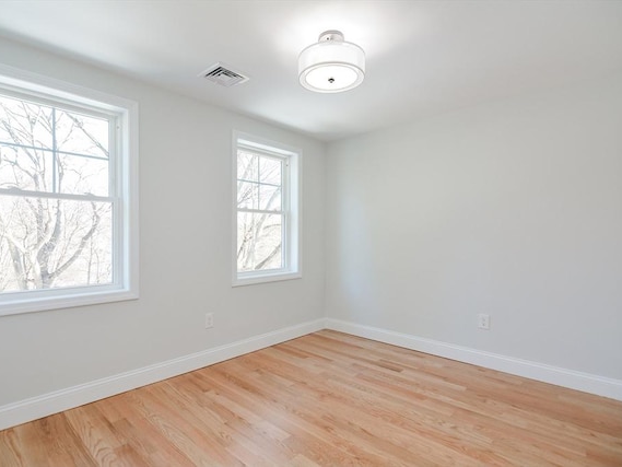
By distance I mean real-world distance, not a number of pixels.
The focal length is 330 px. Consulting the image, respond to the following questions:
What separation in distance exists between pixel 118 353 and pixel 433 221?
3.04 meters

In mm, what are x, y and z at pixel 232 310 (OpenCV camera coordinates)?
(-784, 758, 3274)

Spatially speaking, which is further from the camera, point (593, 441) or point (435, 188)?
point (435, 188)

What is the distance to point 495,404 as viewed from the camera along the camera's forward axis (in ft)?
7.84

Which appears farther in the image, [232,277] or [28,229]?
[232,277]

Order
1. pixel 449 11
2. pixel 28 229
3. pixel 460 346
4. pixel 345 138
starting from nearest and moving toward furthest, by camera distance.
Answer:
pixel 449 11, pixel 28 229, pixel 460 346, pixel 345 138

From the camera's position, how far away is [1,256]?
6.83 feet

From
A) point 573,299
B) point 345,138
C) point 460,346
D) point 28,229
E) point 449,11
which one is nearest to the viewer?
point 449,11

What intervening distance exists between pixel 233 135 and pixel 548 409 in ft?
11.1

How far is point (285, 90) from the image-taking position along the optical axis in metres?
2.79

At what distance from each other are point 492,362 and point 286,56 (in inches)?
121

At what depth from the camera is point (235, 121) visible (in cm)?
330

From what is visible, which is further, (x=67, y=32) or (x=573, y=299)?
(x=573, y=299)

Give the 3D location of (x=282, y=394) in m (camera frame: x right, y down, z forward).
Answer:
(-0.22, 1.21, 2.49)

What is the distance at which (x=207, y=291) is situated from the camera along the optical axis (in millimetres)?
3056

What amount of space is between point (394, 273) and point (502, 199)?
1.29m

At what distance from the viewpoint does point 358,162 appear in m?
4.03

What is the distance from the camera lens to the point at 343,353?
337 centimetres

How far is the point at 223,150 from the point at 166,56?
1.04 m

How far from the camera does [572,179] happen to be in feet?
8.79

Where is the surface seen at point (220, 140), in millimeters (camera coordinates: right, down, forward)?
(-875, -895, 3169)

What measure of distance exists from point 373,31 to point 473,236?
205 cm

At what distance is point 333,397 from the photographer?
246 cm
